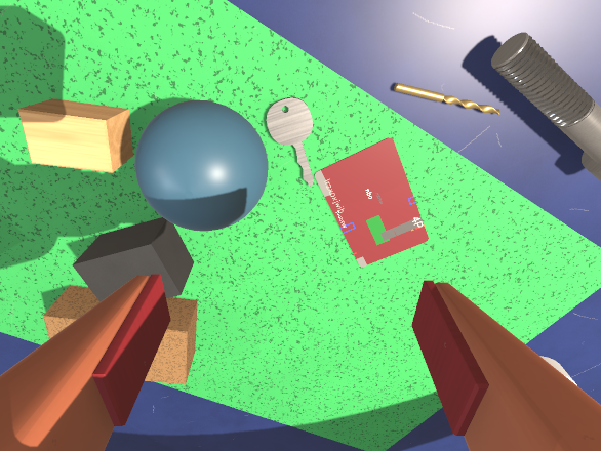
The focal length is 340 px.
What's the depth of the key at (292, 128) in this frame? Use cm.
Around 20.4 cm.
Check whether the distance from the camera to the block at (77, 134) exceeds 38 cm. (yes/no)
no
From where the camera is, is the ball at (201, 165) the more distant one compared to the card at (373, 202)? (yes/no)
no
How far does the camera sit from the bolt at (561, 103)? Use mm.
Depth: 185 mm.
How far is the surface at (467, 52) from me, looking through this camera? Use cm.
Its depth is about 19.2 cm.
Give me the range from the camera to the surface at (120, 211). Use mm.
Its depth is about 231 mm.
